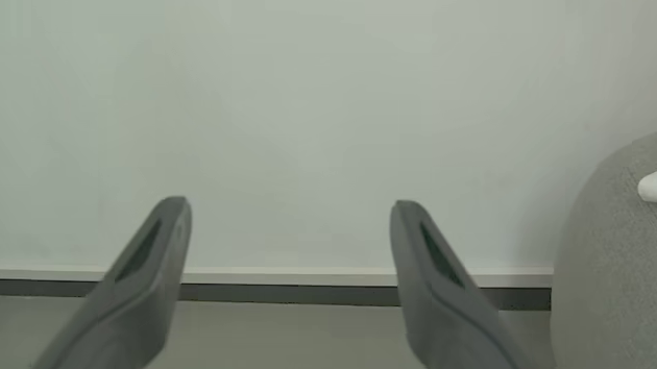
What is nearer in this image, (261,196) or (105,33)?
(105,33)

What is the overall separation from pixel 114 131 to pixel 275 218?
259 mm

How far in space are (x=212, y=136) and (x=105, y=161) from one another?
18.2 cm

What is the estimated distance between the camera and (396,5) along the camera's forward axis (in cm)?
54.7

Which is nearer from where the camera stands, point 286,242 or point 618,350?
point 618,350

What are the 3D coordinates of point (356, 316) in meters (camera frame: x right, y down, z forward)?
(0.038, 0.198, 0.768)

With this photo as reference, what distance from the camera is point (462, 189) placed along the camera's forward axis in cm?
65.4

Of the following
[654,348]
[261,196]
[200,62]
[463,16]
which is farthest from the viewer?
[261,196]

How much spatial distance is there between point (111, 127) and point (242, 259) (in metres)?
0.28

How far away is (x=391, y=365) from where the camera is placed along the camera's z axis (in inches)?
27.03

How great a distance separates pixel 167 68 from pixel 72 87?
0.15 m

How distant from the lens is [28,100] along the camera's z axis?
0.69 meters

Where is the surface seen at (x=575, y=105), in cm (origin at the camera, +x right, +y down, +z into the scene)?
(27.0, -8.7, 57.4)

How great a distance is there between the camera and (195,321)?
807 millimetres

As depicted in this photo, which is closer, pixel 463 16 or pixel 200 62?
pixel 463 16

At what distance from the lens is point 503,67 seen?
56.4cm

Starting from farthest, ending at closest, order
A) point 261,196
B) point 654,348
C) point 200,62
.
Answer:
point 261,196 → point 200,62 → point 654,348

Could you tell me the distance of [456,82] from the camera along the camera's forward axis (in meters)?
0.58

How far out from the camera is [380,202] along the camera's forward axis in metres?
0.69

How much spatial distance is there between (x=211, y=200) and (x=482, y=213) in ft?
1.23

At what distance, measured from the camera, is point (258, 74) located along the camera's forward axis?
2.018 ft

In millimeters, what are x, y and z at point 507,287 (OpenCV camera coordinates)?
(240, 139, 704)

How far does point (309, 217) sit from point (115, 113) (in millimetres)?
305
